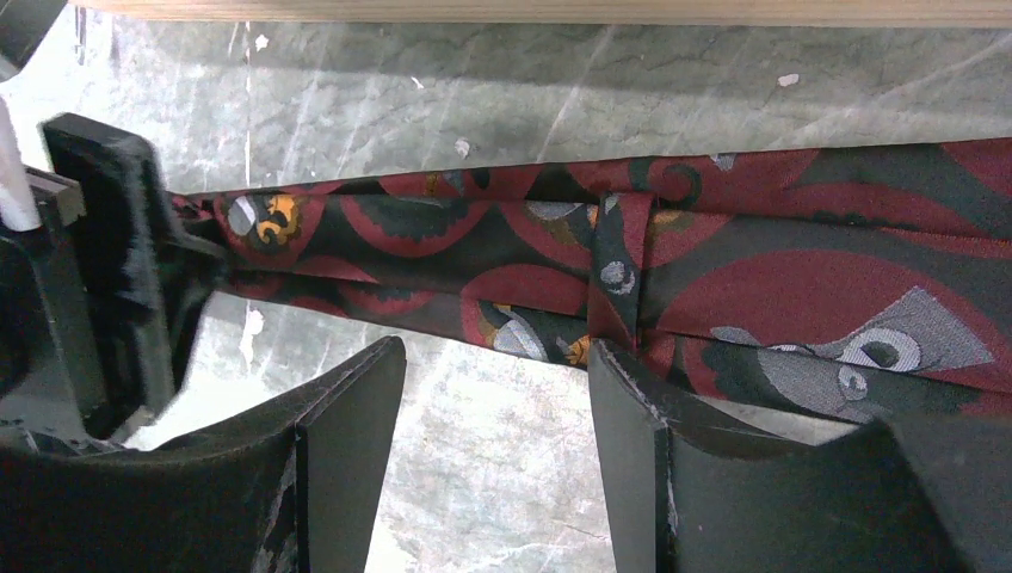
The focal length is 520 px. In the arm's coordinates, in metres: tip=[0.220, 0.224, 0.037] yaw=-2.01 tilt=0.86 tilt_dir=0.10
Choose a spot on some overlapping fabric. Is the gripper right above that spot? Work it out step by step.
Overlapping fabric: at (795, 273)
Going straight down, the gripper lands at: (532, 332)
Error right in the image ≈ 0.074 m
Error up in the image ≈ 0.025 m
Image right, in the arm's axes = (cos(yaw), sin(yaw)) = (cos(-2.01), sin(-2.01)) = (-0.425, -0.905)
Image up, in the arm's axes = (-sin(yaw), cos(yaw)) = (0.905, -0.425)
Move = error right · image right + error up · image up = 0.074 · (-0.425, -0.905) + 0.025 · (0.905, -0.425) = (-0.009, -0.078) m
New position = tip + move = (0.220, 0.224) + (-0.009, -0.078) = (0.211, 0.146) m
Distance to move = √((-0.009)² + (-0.078)²) = 0.079 m
Lined up (within 0.02 m)? 0.079 ≥ 0.02, so no
